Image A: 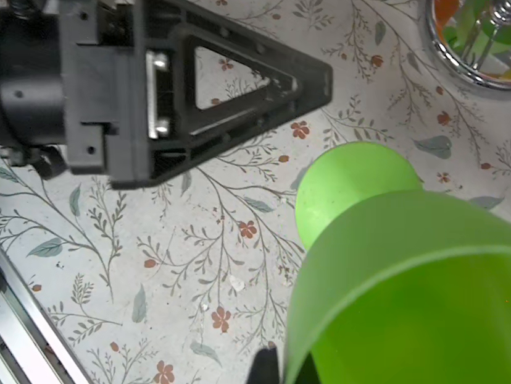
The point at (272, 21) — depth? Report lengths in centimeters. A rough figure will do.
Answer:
Approx. 39 cm
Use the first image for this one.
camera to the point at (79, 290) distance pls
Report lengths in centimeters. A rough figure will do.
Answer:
Approx. 40 cm
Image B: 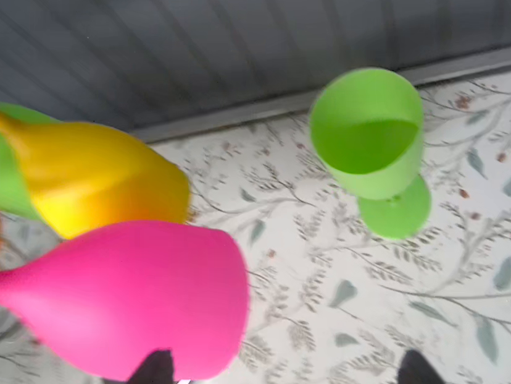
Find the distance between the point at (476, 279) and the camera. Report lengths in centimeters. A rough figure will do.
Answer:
Approx. 38 cm
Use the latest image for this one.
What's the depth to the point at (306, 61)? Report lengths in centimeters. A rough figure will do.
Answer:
Approx. 49 cm
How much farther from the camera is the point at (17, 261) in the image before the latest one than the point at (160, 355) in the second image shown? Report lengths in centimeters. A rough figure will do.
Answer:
31 cm
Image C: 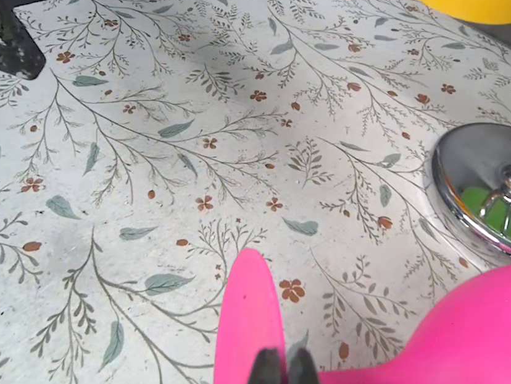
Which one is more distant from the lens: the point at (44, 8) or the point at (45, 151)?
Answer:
The point at (44, 8)
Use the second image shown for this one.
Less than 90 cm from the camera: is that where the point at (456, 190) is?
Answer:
Yes
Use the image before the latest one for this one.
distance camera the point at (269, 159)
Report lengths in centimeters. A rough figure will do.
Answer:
Approx. 51 cm
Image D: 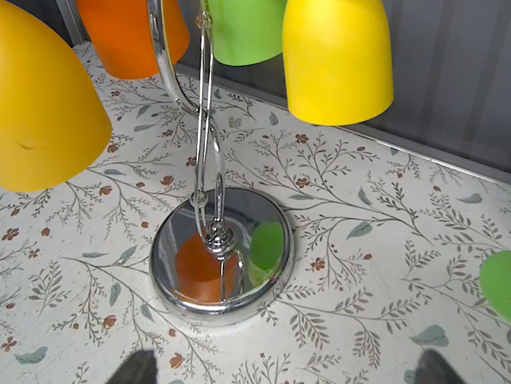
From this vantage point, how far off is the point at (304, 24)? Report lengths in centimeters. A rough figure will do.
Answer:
Approx. 26 cm
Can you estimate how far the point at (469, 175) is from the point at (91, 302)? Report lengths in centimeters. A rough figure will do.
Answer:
Approx. 43 cm
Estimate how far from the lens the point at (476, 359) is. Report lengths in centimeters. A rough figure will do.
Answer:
Approx. 35 cm
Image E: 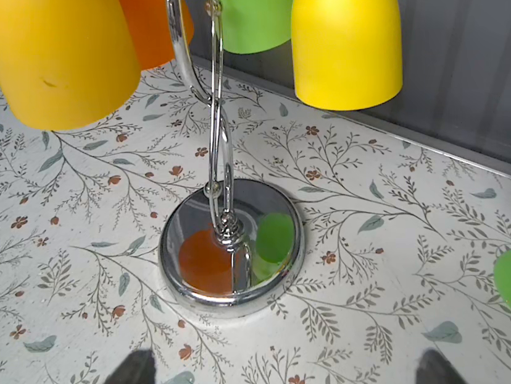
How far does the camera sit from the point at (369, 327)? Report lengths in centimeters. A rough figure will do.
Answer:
Approx. 37 cm
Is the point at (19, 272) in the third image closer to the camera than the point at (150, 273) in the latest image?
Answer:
Yes
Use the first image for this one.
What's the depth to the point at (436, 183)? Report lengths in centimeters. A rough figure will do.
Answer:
Approx. 36 cm
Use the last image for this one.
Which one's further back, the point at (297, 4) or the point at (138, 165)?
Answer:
The point at (138, 165)
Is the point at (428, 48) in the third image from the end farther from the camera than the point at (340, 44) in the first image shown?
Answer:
Yes
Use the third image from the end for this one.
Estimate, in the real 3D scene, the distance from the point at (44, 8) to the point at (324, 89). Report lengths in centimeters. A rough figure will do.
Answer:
Approx. 35 cm
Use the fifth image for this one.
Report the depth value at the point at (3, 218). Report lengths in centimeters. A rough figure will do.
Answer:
Approx. 50 cm
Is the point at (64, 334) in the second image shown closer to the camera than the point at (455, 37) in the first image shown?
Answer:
Yes
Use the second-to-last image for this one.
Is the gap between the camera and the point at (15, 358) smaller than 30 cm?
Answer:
No
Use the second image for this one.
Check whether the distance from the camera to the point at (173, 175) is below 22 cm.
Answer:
No
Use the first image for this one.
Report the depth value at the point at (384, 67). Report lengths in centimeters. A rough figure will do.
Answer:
Approx. 37 cm
